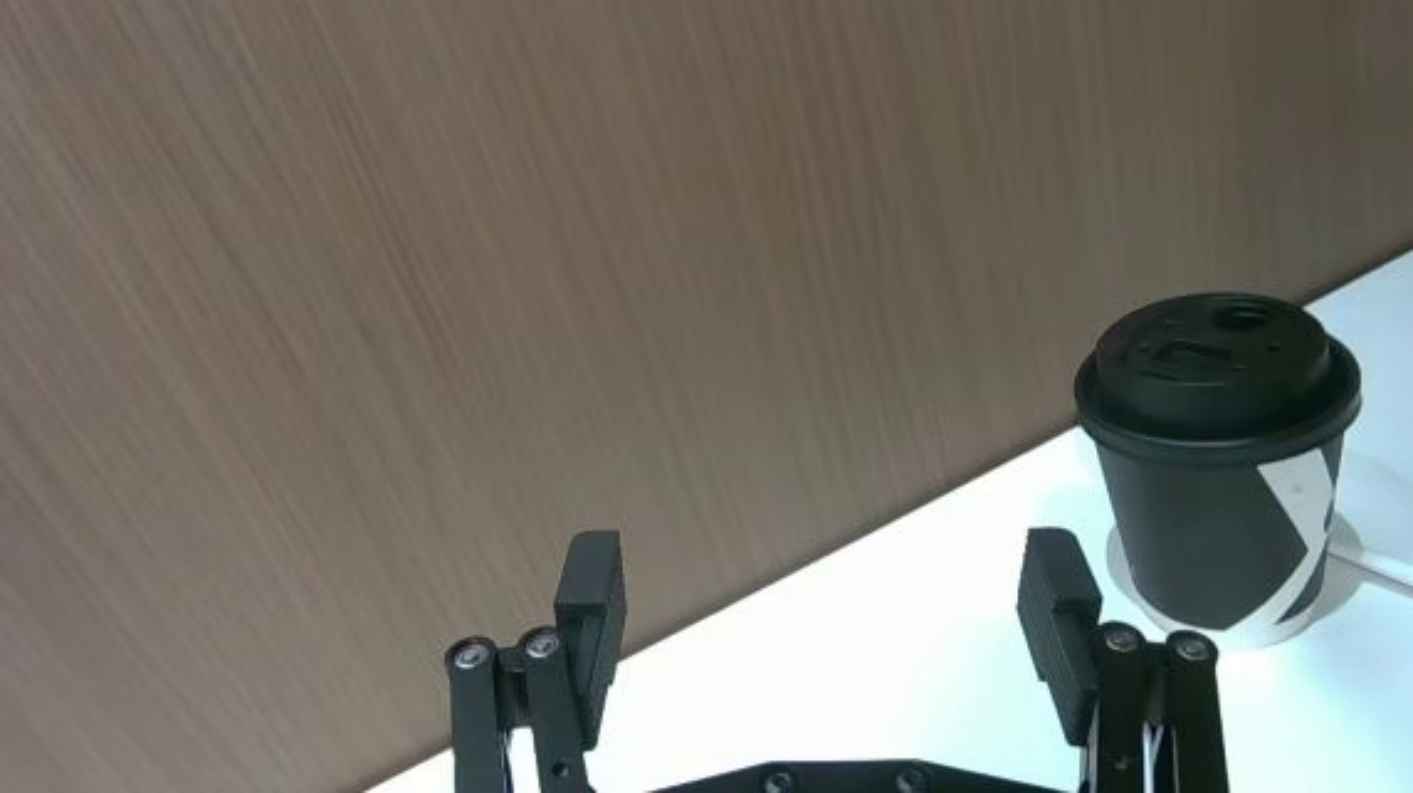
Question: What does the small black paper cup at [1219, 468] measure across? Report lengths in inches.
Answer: roughly 2.9 in

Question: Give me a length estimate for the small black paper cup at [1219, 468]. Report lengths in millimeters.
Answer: It comes to about 117 mm.

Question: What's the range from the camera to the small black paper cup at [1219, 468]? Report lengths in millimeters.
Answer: The depth is 294 mm.

